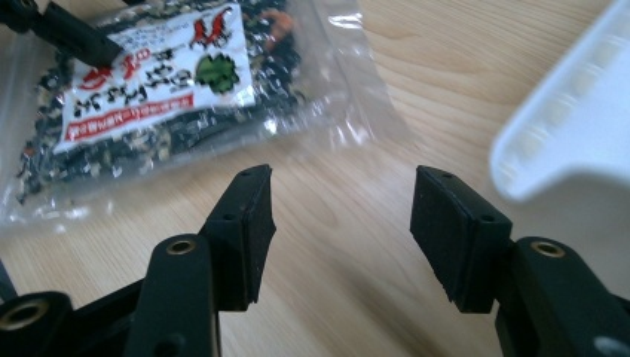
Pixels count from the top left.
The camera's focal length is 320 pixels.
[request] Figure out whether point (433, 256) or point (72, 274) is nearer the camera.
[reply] point (433, 256)
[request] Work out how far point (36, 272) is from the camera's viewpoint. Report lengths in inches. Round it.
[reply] 6
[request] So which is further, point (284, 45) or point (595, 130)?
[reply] point (284, 45)
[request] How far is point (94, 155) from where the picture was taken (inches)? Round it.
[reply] 7
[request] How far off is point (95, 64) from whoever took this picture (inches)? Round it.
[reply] 8
